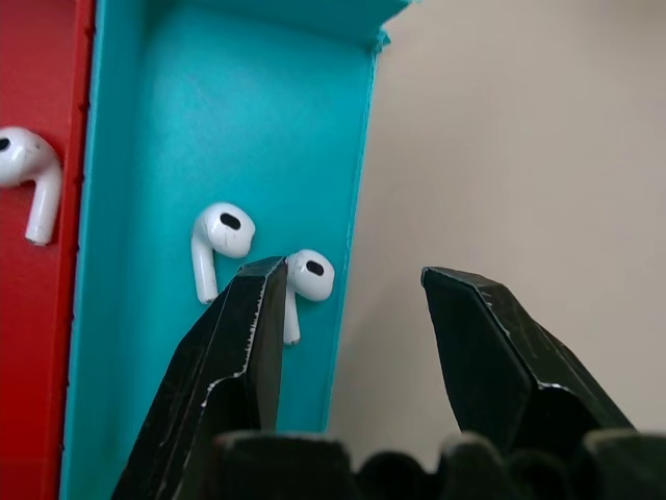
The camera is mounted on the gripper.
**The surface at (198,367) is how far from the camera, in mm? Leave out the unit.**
63

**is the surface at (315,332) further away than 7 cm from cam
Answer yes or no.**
Yes

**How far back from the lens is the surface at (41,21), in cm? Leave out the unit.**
11.3

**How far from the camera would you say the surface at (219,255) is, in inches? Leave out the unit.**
5.0

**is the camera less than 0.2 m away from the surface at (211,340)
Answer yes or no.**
Yes

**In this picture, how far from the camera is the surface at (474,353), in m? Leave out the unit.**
0.075

